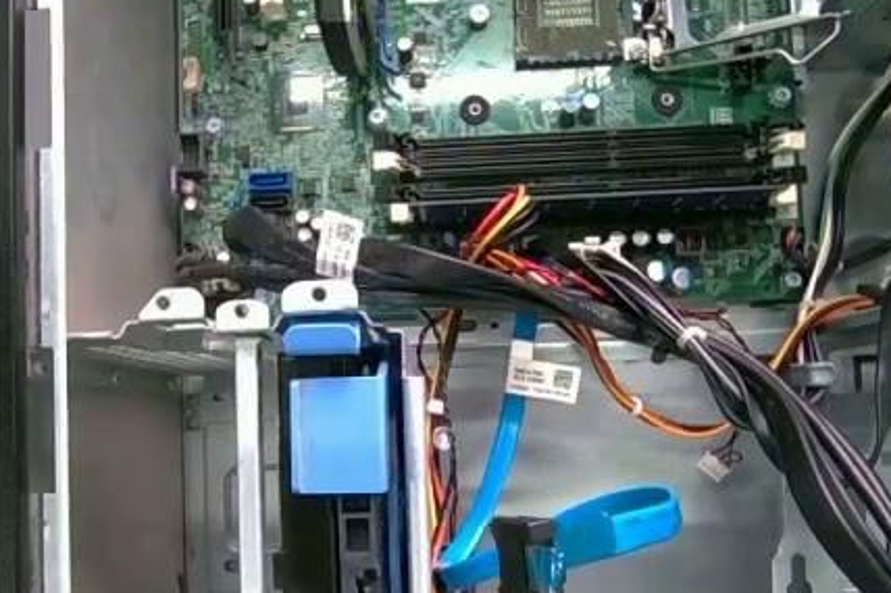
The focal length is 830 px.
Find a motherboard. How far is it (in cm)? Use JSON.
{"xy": [409, 48], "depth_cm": 32.1}
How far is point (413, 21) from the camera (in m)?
0.330
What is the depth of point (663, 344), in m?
0.266
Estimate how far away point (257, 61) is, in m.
0.335
